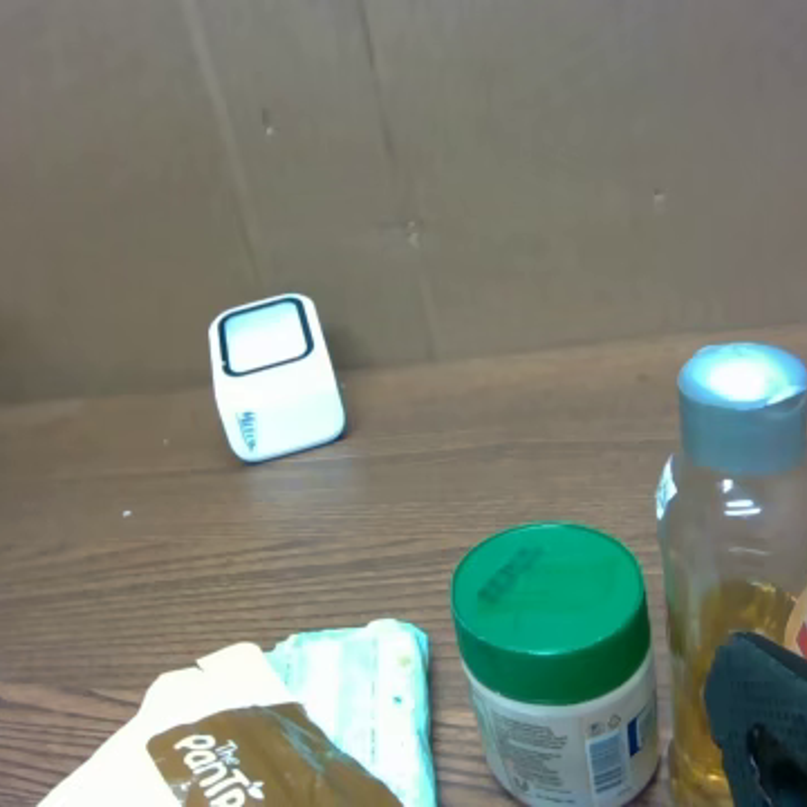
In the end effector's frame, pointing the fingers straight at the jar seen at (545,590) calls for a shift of 2.4 inches right and 3.4 inches down.
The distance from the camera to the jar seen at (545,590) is 9.5 inches.
